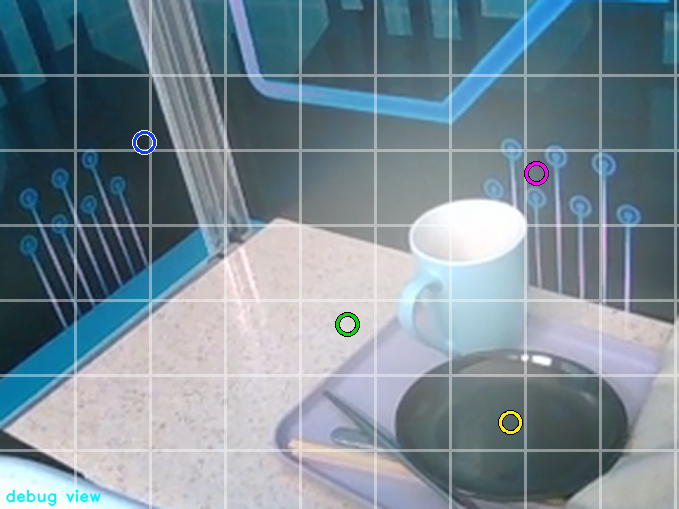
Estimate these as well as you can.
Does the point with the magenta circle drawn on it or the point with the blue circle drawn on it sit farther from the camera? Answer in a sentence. In this photo, of the point with the magenta circle drawn on it and the point with the blue circle drawn on it, the more distant one is the point with the blue circle drawn on it.
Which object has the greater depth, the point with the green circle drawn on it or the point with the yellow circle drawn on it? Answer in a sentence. Looking at the point with the green circle drawn on it and the point with the yellow circle drawn on it, the one further back is the point with the green circle drawn on it.
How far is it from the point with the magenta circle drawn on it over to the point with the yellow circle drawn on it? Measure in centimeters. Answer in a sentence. The straight-line distance between the point with the magenta circle drawn on it and the point with the yellow circle drawn on it is 20.3 cm.
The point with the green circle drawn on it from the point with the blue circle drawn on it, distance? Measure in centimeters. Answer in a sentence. Between the point with the green circle drawn on it and the point with the blue circle drawn on it, the distance is 28.6 cm.
